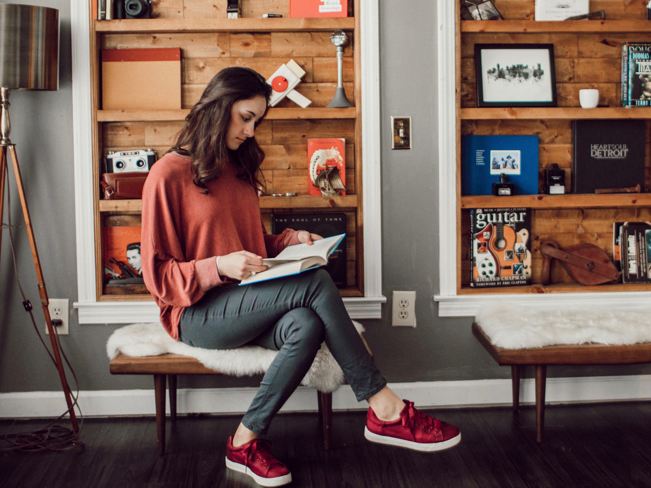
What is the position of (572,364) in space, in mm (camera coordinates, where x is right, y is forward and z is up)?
(845, 2253, -411)

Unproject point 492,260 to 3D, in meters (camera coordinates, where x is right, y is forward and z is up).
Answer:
(0.69, 2.72, -0.07)

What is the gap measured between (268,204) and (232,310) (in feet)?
2.09

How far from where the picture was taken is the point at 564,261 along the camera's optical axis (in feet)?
8.96

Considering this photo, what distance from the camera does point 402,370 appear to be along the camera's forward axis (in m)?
2.66

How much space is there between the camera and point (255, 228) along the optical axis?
224cm

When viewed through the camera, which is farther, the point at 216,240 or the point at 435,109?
the point at 435,109

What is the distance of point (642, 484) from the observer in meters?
1.95

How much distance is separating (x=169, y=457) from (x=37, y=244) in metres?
0.99

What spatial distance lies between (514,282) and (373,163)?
78 cm

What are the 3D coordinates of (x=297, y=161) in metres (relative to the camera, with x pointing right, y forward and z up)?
(-0.11, 2.68, 0.33)

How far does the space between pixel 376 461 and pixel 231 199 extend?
3.18ft

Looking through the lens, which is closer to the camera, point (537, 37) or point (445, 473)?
point (445, 473)

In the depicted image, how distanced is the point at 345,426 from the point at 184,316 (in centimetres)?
79

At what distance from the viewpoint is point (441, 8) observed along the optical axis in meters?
2.53

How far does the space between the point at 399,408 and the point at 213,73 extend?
1.48 m

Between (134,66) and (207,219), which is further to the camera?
(134,66)

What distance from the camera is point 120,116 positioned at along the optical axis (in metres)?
2.52

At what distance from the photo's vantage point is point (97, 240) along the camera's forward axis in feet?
8.43

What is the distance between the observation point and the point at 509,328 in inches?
91.9

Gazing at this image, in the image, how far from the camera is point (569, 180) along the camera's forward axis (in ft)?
9.05
